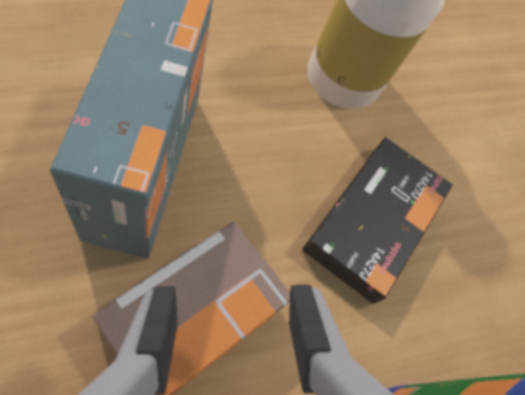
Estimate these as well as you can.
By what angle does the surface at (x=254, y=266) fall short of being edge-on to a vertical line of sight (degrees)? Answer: 90
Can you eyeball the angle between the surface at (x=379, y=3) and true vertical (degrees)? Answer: 25
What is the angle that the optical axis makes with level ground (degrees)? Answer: 62
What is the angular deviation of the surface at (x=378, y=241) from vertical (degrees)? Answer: 90
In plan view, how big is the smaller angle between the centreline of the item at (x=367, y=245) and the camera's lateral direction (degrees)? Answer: 55
